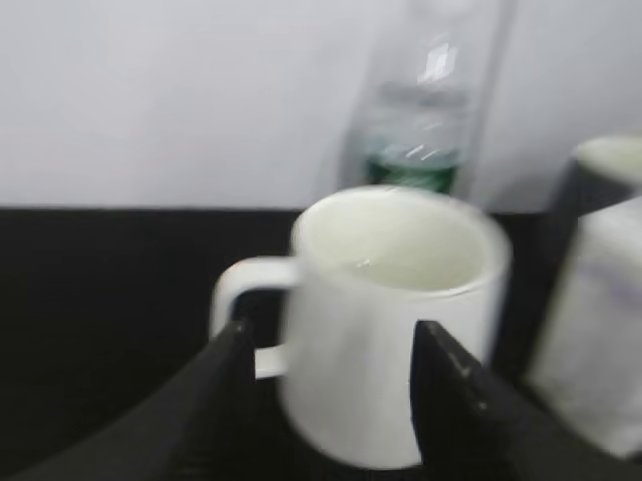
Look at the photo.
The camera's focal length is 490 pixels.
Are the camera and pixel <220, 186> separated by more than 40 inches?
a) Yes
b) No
b
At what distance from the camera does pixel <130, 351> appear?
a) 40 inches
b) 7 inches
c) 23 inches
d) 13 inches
d
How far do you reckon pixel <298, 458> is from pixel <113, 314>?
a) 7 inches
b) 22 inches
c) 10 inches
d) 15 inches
a
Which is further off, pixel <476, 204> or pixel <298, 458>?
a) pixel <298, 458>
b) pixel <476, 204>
b
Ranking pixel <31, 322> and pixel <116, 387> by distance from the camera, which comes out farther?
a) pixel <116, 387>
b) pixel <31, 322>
b
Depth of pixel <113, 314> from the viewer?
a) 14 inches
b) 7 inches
a
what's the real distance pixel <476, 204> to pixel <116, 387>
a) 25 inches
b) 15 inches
b
